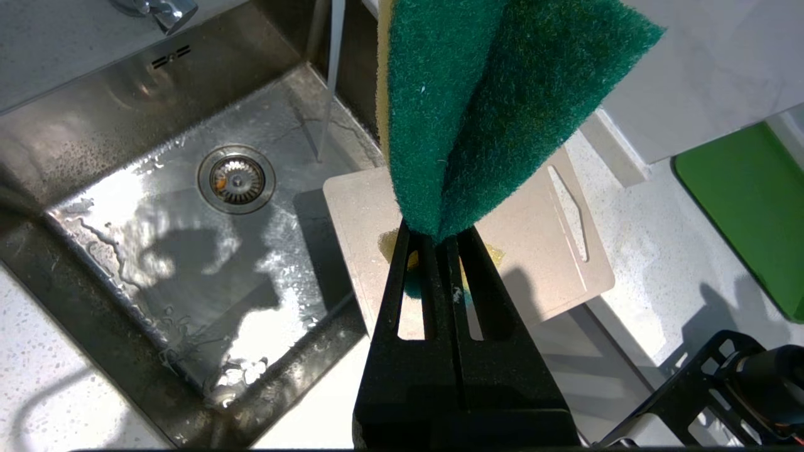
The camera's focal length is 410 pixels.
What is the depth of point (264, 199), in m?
0.651
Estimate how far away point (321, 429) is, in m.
0.389
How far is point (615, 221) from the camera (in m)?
0.638
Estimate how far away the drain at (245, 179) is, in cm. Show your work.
Actual span ≈ 11.3 cm
Opposite edges: (198, 179), (274, 179)
Span in pixels = 274 - 198 = 76 px
Depth = focal length · actual span / span in pixels = 410 · 11.3 / 76 = 61.0 cm
